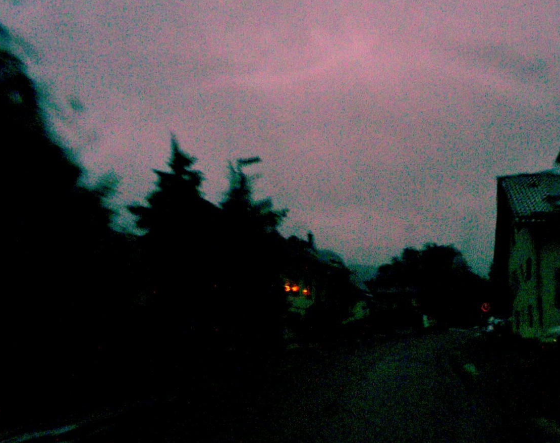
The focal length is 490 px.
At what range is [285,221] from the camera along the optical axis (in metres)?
24.6

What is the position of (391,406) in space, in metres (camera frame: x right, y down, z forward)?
(2.11, 3.39, 8.57)

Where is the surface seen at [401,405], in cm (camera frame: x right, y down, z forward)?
(235, 345, 873)

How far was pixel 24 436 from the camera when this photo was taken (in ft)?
23.3

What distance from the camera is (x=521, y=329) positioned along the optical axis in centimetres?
2679

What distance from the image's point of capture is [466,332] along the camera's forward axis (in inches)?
1232

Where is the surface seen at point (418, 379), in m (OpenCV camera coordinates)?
(3.92, 4.32, 12.80)

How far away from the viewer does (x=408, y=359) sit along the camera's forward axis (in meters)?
19.9

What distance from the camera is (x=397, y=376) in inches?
543

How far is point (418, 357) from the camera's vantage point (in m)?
20.3

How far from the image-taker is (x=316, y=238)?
4565cm

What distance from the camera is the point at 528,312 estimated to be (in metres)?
24.5
